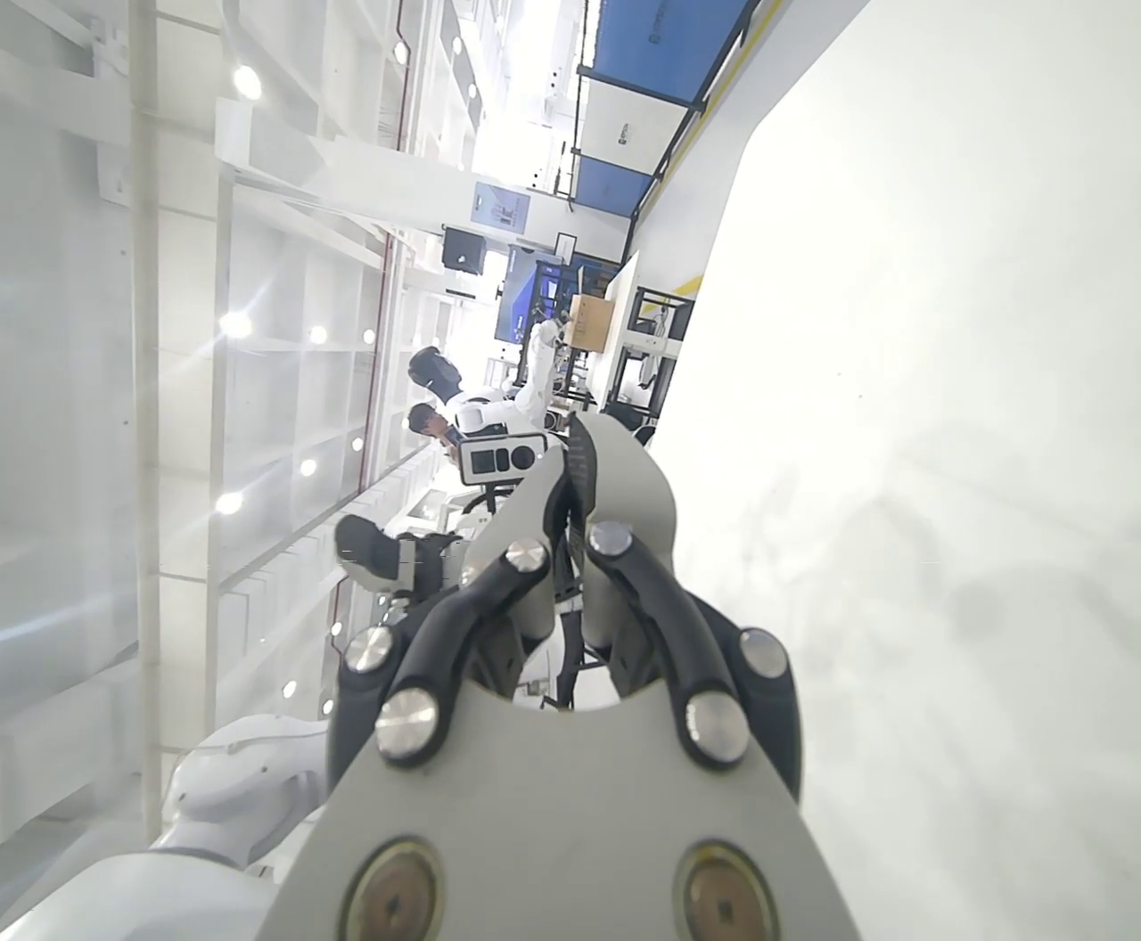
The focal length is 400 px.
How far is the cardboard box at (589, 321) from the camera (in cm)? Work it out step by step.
Physical span ≈ 23.4 cm
Edge pixels: (583, 350), (595, 296)
Span in the image = √((595 − 583)² + (350 − 296)²) = 55 px
Distance from the camera = focal length × physical span / span in the image = 400 × 23.4 / 55 = 170.2 cm
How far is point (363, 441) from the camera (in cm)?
509.4
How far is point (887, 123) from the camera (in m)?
0.269
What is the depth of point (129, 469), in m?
2.717
